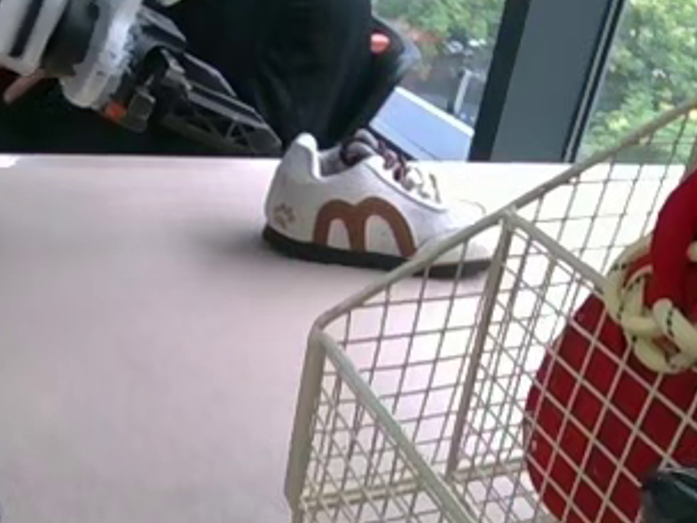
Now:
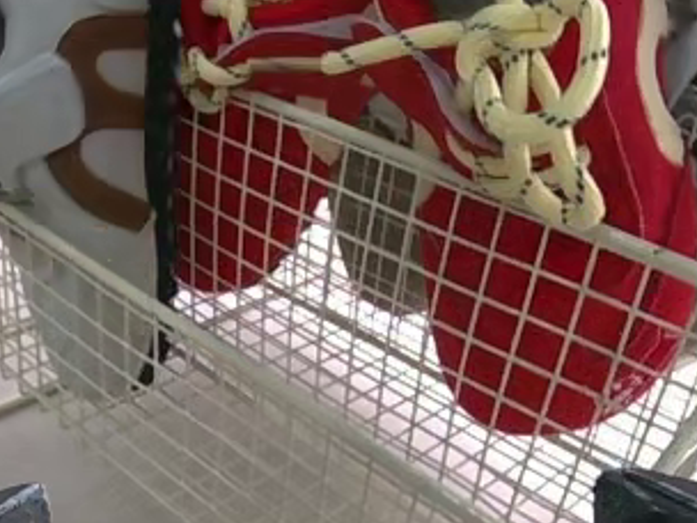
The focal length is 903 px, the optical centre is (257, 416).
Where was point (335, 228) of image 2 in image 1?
out of view
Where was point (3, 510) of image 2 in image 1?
on the gripper
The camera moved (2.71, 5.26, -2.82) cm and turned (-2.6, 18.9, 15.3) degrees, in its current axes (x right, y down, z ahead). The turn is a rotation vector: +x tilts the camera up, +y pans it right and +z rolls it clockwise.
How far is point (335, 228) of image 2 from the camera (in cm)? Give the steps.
Match in image 1: out of view, so can't triangulate
Depth ≈ 30.5 cm
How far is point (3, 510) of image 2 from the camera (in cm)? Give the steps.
Match in image 1: it moves with the camera, so can't triangulate
Depth ≈ 9.0 cm
